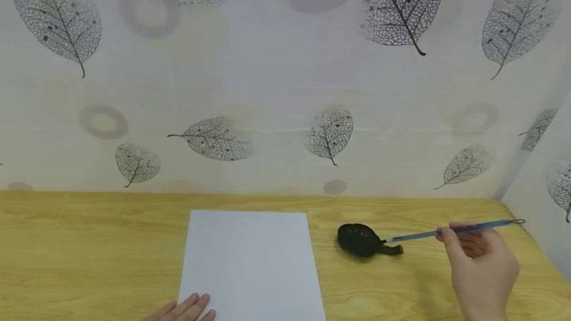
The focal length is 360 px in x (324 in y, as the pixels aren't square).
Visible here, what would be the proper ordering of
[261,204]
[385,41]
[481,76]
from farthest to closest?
1. [261,204]
2. [481,76]
3. [385,41]

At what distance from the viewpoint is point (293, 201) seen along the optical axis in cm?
68.5

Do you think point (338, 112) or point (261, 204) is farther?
point (261, 204)

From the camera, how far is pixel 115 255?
54.2cm

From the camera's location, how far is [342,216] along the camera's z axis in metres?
0.673

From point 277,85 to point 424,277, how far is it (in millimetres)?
402

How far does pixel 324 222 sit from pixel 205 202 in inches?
8.59

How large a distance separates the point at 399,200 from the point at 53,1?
0.663 meters

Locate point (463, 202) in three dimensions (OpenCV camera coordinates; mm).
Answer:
(334, 88, 743)

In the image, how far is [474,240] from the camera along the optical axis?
0.526 m

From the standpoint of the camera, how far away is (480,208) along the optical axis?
729 millimetres

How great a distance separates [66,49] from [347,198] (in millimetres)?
544

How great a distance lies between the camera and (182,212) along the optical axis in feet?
2.054

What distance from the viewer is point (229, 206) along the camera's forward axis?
0.664 metres

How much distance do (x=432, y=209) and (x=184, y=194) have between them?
46.6cm

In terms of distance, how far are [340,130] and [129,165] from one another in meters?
0.364

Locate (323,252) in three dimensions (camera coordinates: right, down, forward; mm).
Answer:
(60, 166, 602)

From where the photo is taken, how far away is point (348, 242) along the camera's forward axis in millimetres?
616

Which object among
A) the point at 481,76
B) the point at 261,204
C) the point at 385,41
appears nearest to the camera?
the point at 385,41

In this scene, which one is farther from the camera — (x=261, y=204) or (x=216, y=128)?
(x=261, y=204)

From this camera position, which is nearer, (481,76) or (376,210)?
(481,76)

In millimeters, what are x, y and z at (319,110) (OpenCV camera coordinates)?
(52, -85, 566)

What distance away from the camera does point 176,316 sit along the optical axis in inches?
18.53
